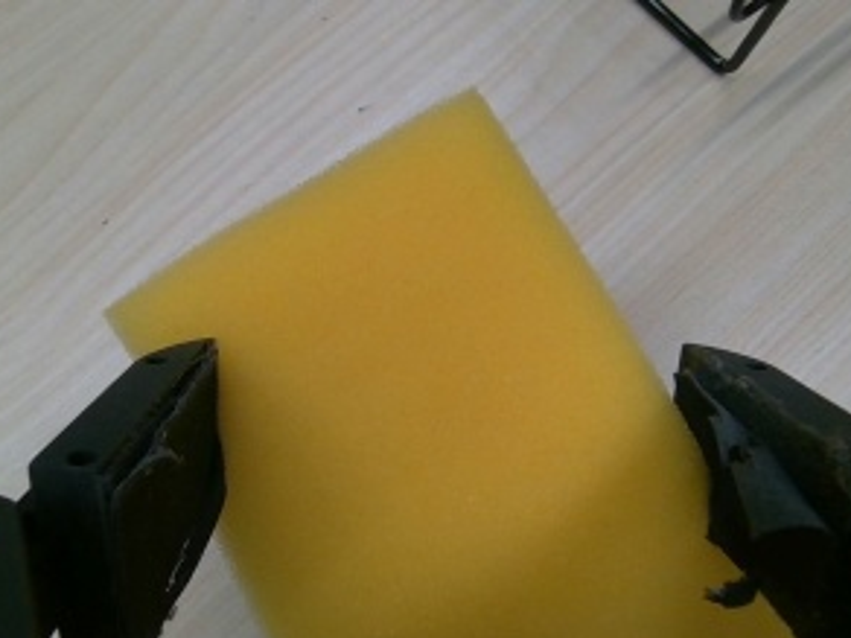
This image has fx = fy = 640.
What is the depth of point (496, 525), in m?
0.089
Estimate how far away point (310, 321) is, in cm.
9.8
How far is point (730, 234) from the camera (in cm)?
19.6
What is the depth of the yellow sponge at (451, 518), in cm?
9.4
